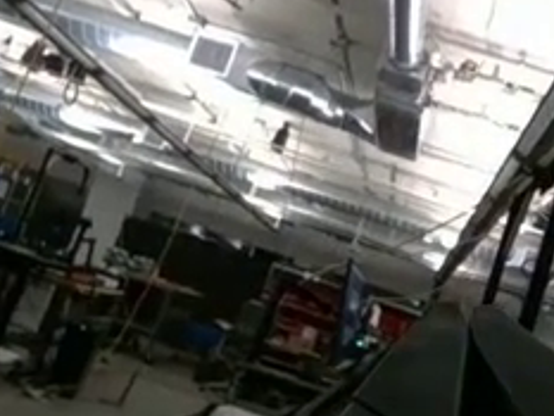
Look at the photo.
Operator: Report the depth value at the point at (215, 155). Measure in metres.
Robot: around 5.972 m
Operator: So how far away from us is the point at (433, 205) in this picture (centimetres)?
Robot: around 552.9 cm
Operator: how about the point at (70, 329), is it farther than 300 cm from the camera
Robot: yes
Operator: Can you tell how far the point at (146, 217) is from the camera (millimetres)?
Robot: around 6044 mm
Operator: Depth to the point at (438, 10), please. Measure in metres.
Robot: around 3.858 m
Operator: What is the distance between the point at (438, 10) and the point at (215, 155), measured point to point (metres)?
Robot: around 2.540 m
